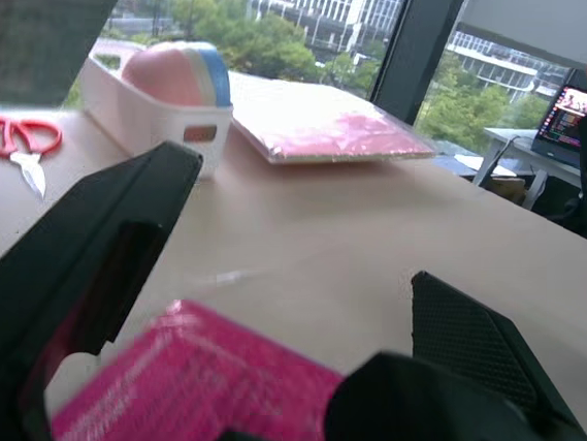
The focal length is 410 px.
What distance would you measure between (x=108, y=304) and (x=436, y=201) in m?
0.535

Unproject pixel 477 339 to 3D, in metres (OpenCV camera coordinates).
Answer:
(0.040, 0.026, 0.089)

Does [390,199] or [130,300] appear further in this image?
[390,199]

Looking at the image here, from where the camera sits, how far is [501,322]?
3.46 inches

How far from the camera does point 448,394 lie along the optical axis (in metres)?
0.058

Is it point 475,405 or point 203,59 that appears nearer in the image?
point 475,405

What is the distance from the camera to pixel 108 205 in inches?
2.54

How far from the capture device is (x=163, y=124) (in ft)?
1.178

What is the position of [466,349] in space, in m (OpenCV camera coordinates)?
(0.038, 0.028, 0.090)

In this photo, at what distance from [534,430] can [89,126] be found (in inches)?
17.99

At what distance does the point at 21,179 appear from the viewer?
321mm

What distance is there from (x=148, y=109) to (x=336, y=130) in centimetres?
28.1

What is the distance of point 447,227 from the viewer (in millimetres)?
495

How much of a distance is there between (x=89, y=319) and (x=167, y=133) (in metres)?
0.320

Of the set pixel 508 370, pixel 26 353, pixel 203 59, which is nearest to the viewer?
pixel 26 353

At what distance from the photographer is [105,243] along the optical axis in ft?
0.195

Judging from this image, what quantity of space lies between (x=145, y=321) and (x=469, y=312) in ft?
0.616

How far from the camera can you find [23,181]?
31.9 centimetres

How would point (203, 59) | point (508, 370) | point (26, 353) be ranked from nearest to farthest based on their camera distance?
1. point (26, 353)
2. point (508, 370)
3. point (203, 59)

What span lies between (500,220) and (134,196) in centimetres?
58.4

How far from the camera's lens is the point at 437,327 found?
0.101 metres

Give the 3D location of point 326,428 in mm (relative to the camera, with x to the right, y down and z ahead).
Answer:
(6, 36, 71)

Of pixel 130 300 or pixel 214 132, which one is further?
pixel 214 132
